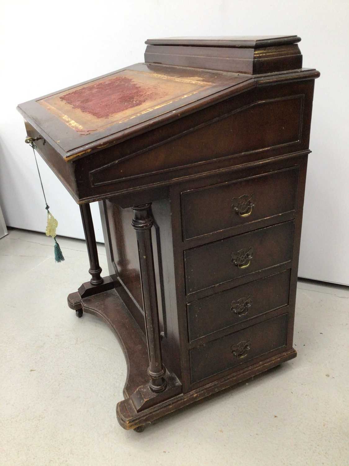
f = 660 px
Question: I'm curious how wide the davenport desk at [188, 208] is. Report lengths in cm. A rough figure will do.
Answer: Looks like 46 cm.

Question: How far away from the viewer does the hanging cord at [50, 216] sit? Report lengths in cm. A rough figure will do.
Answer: The depth is 161 cm.

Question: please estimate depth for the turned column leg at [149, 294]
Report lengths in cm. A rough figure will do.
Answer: I'd say 139 cm.

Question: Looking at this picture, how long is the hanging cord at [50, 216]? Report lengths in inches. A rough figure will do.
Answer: 12 in.

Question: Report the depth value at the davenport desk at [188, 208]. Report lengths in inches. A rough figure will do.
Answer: It's roughly 52 in from the lens.

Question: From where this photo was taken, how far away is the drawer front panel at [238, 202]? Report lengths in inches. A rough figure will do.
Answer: Somewhere near 54 in.

